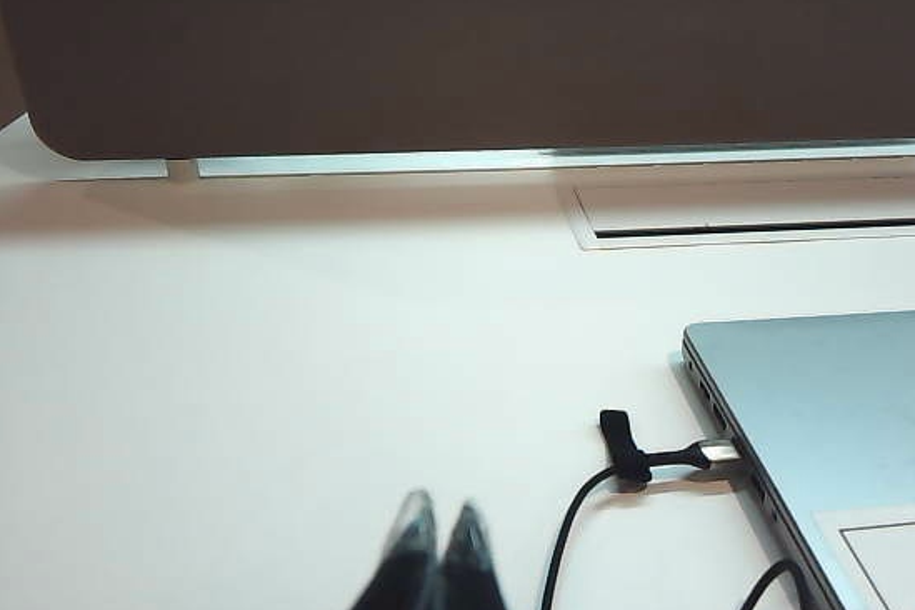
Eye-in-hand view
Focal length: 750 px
How far to go forward till I'm level with the laptop near (x=872, y=412)? approximately 19.4 cm
Does the laptop near (x=872, y=412) lie left or right of the jaws? right
